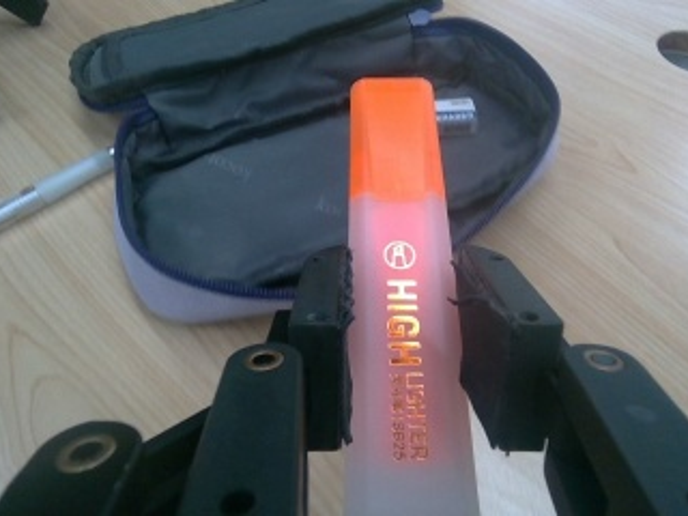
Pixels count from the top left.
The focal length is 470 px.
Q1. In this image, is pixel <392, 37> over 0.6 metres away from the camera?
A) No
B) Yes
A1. A

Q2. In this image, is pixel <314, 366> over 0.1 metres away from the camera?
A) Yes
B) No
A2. B

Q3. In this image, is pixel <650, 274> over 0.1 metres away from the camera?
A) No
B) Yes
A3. B

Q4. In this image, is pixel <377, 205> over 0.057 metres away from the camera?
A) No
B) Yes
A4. B

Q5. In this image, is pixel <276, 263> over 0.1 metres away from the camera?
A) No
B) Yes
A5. B

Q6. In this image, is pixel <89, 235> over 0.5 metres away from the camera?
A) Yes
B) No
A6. B

